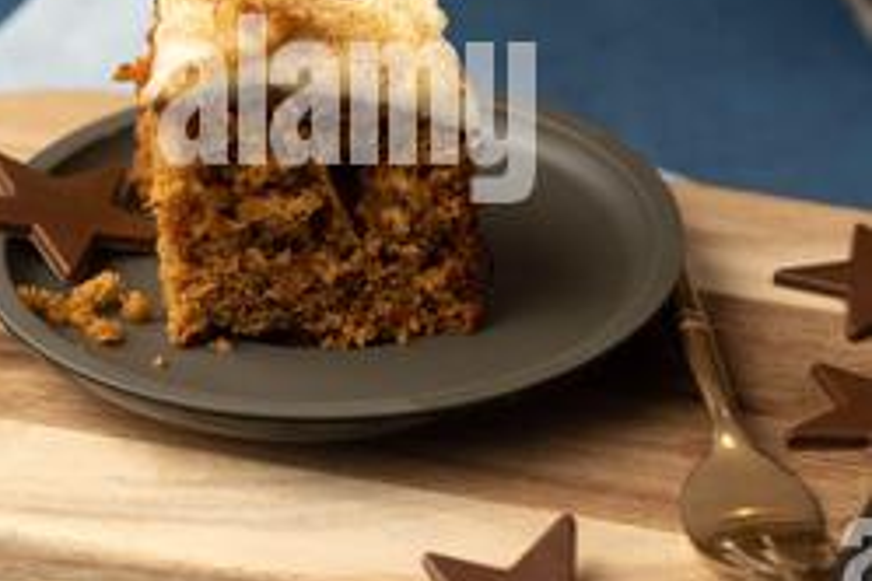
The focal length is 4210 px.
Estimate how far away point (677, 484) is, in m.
0.888
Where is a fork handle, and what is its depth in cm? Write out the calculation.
Position in the image: (705, 358)
Edges: (684, 271), (730, 432)
Apparent size = sqrt((730 - 684)^2 + (432 - 271)^2) = 167 px
Real size: about 3.7 cm
Distance from the camera = focal length * real size / apparent size = 4210 * 3.7 / 167 = 93.3 cm
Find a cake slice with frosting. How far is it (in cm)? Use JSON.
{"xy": [320, 201], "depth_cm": 91.9}
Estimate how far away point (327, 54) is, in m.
0.911
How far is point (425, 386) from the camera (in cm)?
89.9
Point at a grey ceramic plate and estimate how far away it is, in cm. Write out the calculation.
Position in the image: (358, 393)
Edges: (29, 344), (681, 260)
Apparent size = sqrt((681 - 29)^2 + (344 - 260)^2) = 657 px
Real size: about 14.4 cm
Distance from the camera = focal length * real size / apparent size = 4210 * 14.4 / 657 = 92.3 cm
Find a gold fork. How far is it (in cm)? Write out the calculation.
Position in the image: (744, 474)
Edges: (681, 278), (779, 575)
Apparent size = sqrt((779 - 681)^2 + (575 - 278)^2) = 313 px
Real size: about 6.4 cm
Distance from the camera = focal length * real size / apparent size = 4210 * 6.4 / 313 = 86.1 cm
